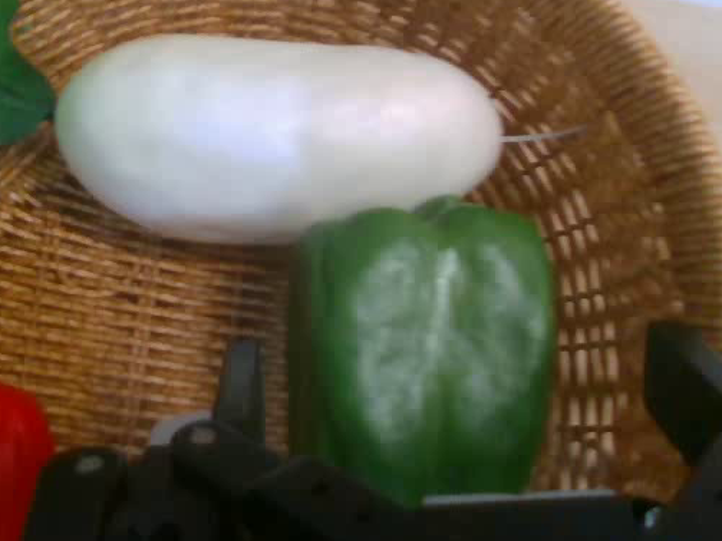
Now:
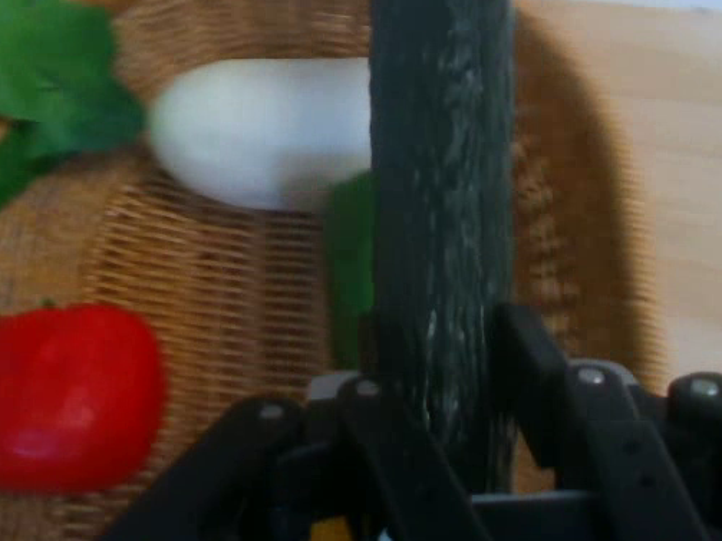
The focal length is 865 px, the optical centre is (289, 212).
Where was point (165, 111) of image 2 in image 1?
[81, 97]
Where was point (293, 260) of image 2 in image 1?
[241, 310]
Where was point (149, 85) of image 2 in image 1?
[62, 58]
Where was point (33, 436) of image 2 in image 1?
out of view
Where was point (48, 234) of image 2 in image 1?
out of view
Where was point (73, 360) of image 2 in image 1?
out of view
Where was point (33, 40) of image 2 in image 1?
out of view
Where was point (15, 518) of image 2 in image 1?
out of view
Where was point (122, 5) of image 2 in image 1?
out of view
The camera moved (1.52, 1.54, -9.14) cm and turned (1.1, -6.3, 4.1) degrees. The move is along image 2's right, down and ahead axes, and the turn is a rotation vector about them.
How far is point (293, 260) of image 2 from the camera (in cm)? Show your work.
Match in image 1: (241, 310)
Lens distortion: small
Without the rotation = (241, 310) rotated by (-1.1, 6.3, -4.1) degrees = (344, 327)
Shift in y = 327 - 260 = 67 px
Pixels from centre = 327 - 212 = 115 px
Depth = (focal length * move down - pixels from centre * move ahead) / shift = (865 * 1.54 - 115 * (-9.14)) / 67 = (1332.1 - (-1051.1)) / 67 = 2383.2 / 67 = 35.6 cm
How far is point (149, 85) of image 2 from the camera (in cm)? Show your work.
Match in image 1: (62, 58)
Lens distortion: small
Without the rotation = (62, 58) rotated by (-1.1, 6.3, -4.1) degrees = (152, 91)
Shift in y = 91 - 85 = 6 px, too small to triangulate
Depth by eye ~ 36.7 cm
